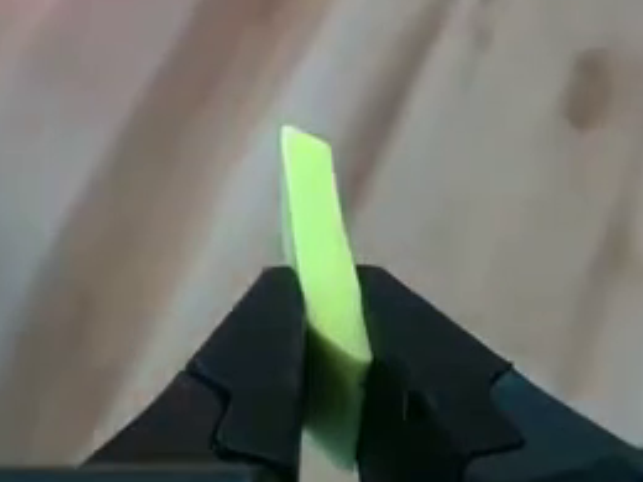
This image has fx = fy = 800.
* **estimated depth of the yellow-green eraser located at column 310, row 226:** 4.2in
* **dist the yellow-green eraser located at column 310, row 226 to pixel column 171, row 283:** 6.7in
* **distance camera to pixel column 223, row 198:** 11.1in
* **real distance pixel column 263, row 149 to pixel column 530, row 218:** 4.1in
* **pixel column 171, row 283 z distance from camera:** 10.7in
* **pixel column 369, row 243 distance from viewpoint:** 11.5in
